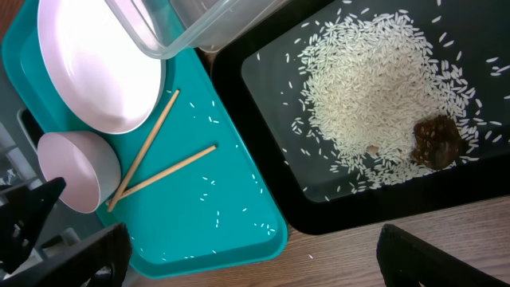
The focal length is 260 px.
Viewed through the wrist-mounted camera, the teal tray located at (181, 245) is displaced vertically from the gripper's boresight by 22.1 cm down.
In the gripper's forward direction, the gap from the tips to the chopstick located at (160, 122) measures 21.8 cm.
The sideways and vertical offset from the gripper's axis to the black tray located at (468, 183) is 17.4 cm right and 4.5 cm down.
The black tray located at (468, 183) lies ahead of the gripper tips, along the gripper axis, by 10.4 cm.
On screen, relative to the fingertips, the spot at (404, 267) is lower.
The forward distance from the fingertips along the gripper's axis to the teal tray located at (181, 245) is 20.6 cm.
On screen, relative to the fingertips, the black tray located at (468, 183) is higher.
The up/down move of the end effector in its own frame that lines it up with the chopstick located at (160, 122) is 3.5 cm down.
